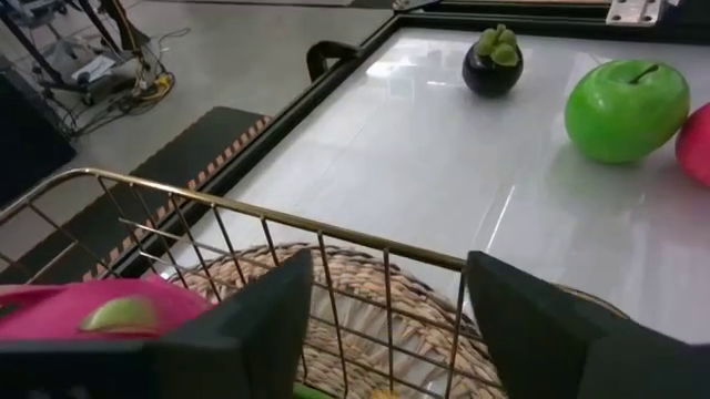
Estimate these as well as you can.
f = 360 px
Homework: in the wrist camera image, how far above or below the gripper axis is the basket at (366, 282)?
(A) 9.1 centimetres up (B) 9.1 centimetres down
B
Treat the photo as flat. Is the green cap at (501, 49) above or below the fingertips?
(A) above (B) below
A
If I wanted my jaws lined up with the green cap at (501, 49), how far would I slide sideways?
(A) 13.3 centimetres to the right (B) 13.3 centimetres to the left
A
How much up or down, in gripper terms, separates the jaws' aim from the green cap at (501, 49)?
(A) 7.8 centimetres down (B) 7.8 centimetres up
B
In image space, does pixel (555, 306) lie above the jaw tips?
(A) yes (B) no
B
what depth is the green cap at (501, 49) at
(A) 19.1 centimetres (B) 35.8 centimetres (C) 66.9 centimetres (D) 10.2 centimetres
B
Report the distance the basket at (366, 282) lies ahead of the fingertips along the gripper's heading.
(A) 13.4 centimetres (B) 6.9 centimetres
A
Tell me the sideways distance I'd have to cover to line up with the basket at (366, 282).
0.4 centimetres to the left.
